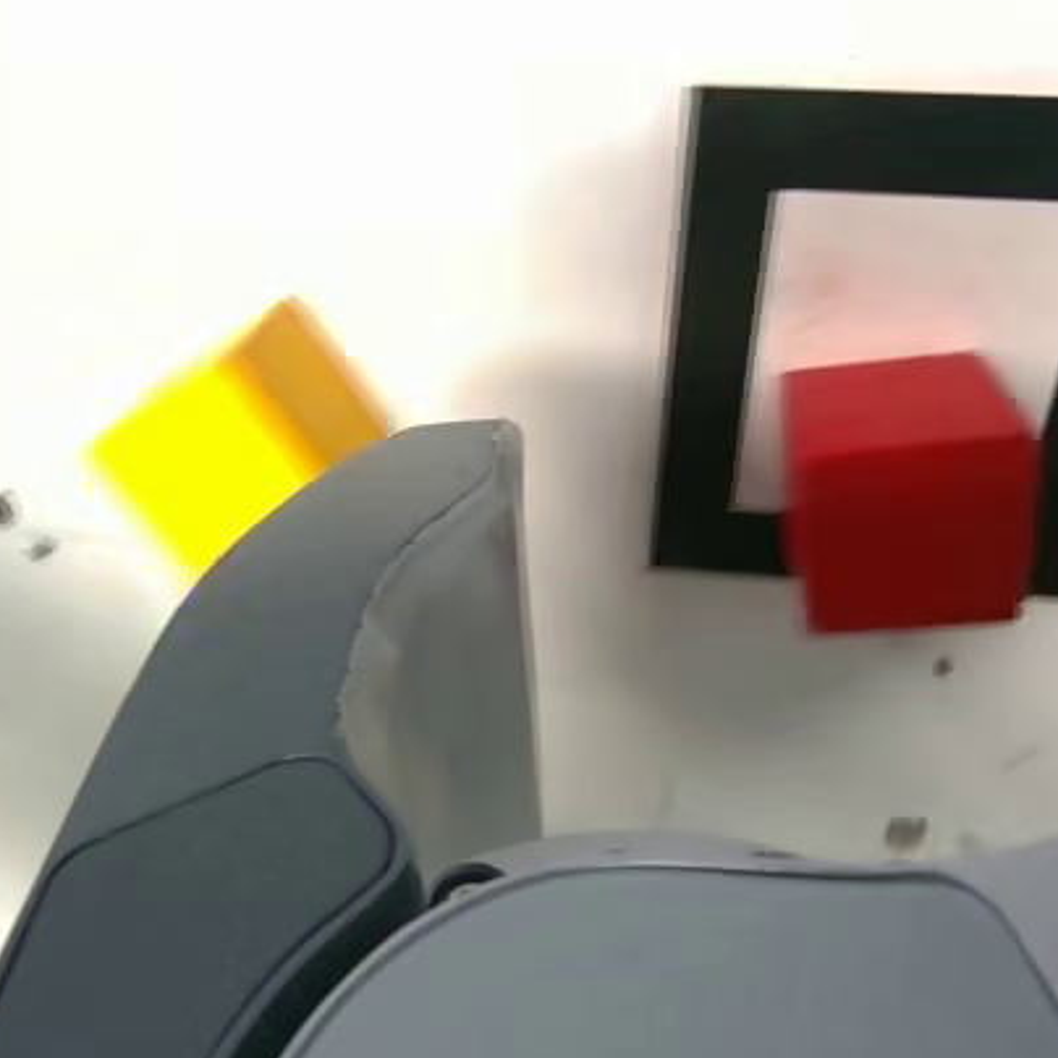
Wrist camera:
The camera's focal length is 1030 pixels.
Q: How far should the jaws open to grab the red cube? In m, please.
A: 0.042 m
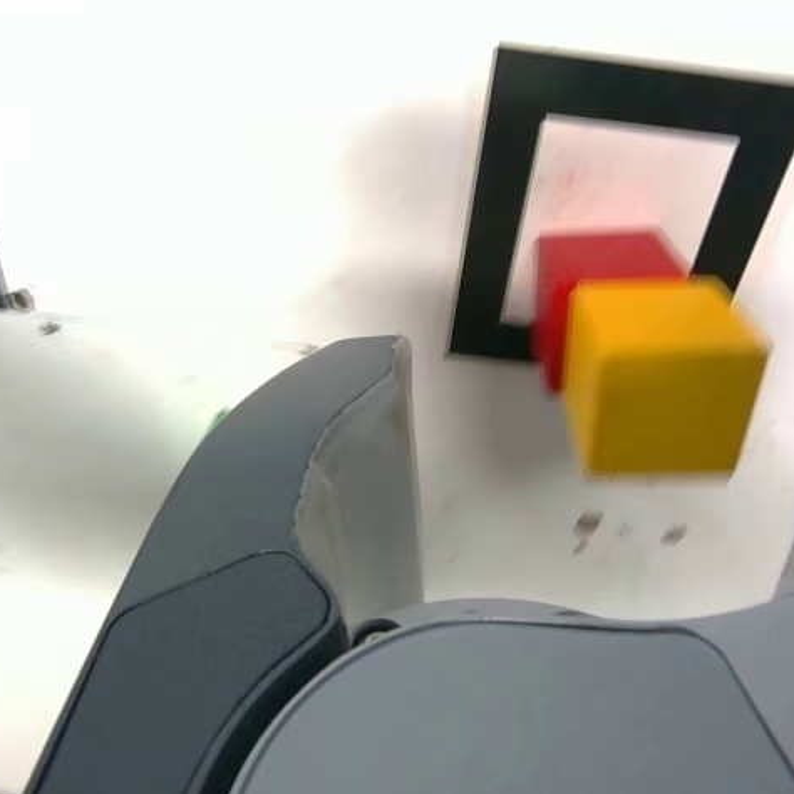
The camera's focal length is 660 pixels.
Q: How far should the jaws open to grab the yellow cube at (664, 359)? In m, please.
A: 0.051 m
